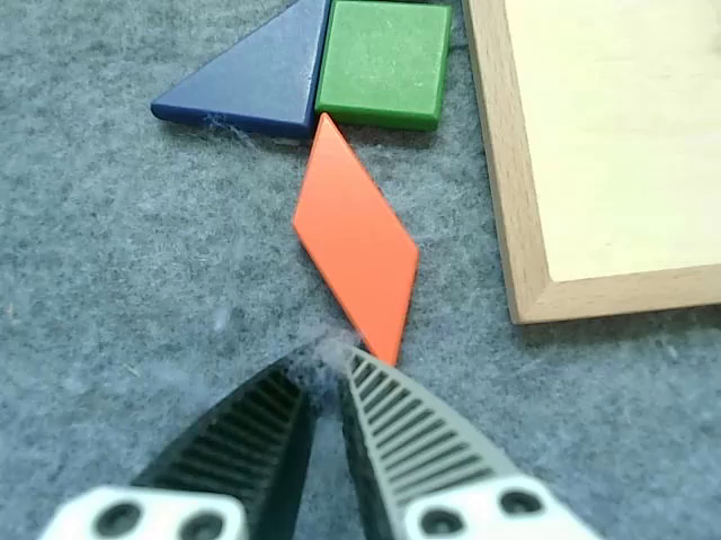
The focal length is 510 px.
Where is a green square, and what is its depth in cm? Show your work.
Position in the image: (386, 47)
Edges: (324, 56), (445, 69)
Span in pixels = sqrt((445 - 324)**2 + (69 - 56)**2) = 122 px
Actual span ~ 3.4 cm
Distance from the camera = focal length * actual span / span in pixels = 510 * 3.4 / 122 = 14.2 cm
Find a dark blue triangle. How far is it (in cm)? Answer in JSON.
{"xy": [259, 87], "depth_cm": 14.2}
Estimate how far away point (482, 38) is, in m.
0.15
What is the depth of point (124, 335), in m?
0.14
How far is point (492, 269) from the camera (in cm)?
13.8
